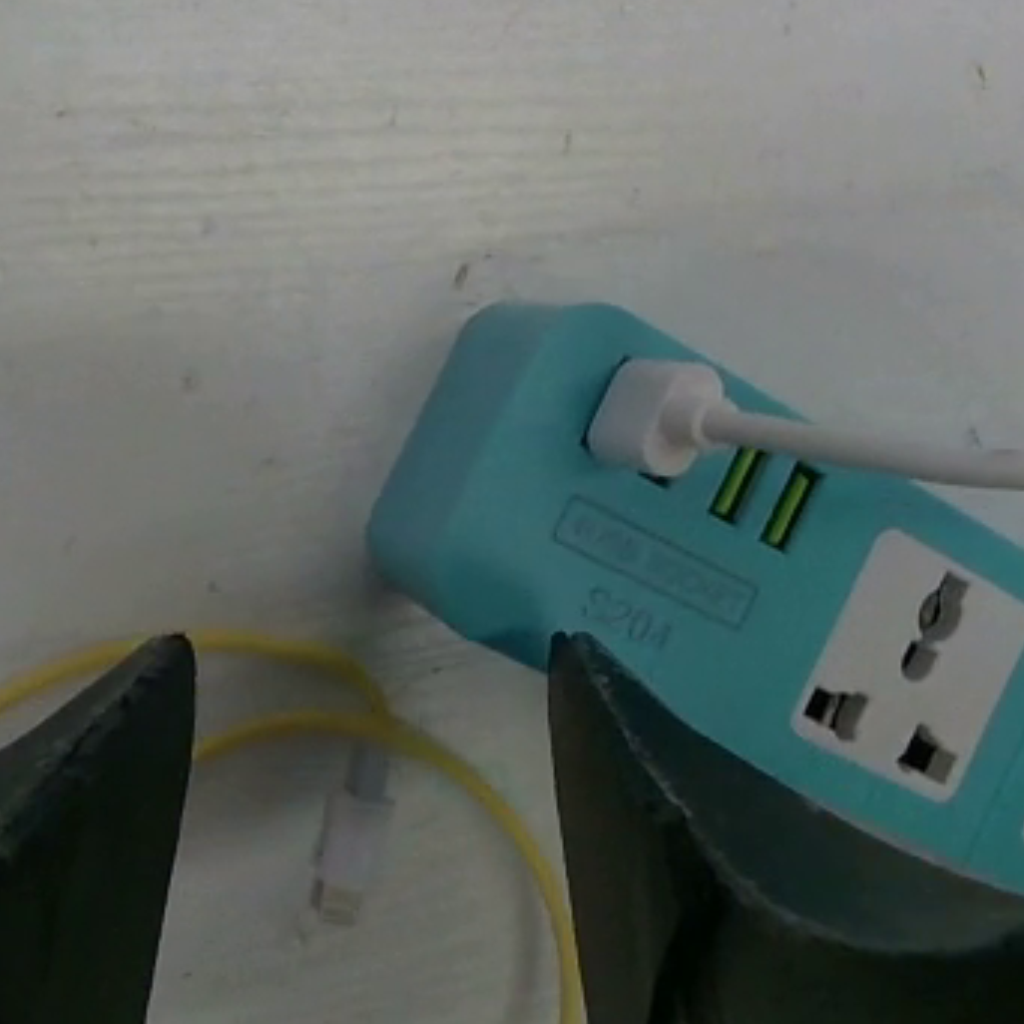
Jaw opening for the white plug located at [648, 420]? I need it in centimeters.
1.4 centimeters
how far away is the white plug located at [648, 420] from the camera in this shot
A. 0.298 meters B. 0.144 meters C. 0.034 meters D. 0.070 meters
B. 0.144 meters
